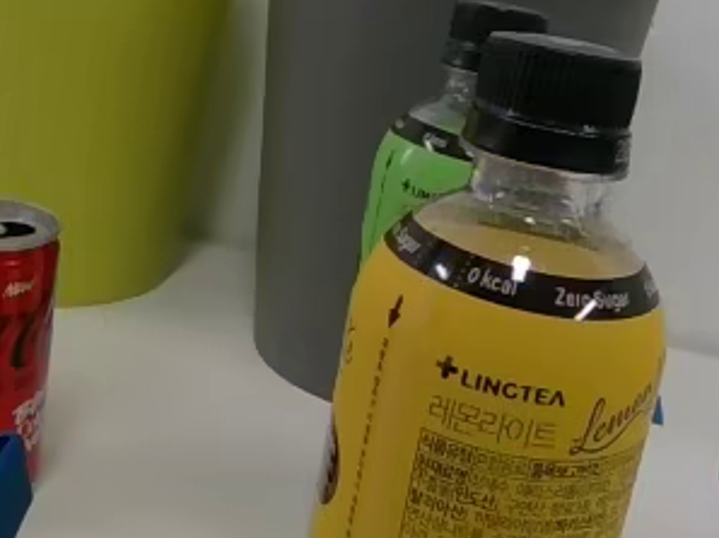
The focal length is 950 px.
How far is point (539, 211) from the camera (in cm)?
17.2
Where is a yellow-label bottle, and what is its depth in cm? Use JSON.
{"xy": [481, 536], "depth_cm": 16.8}
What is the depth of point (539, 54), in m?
0.17
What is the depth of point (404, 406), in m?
0.17
